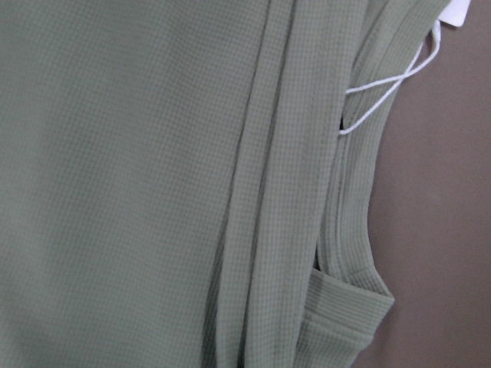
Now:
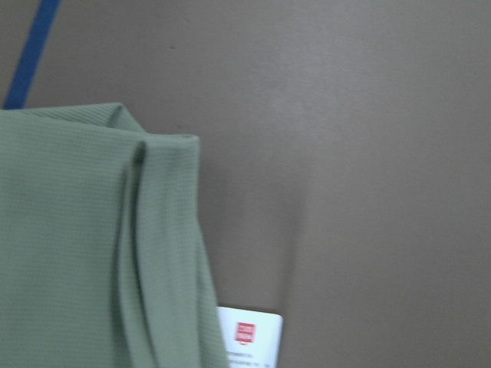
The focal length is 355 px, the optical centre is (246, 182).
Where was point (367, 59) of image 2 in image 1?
out of view
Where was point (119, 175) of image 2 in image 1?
out of view
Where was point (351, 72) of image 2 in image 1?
out of view
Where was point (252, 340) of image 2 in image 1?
out of view
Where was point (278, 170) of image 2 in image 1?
out of view
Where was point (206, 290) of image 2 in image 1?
out of view
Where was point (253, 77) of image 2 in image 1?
out of view
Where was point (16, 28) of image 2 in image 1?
out of view
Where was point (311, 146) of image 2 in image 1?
out of view
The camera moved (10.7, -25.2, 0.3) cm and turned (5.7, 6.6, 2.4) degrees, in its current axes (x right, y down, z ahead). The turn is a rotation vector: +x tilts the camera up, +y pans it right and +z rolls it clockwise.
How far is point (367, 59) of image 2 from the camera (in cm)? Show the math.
Match in image 1: out of view, so can't triangulate
Depth by eye ≈ 24.9 cm
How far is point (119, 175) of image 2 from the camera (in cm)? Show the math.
Match in image 1: out of view, so can't triangulate
Depth by eye ≈ 20.2 cm
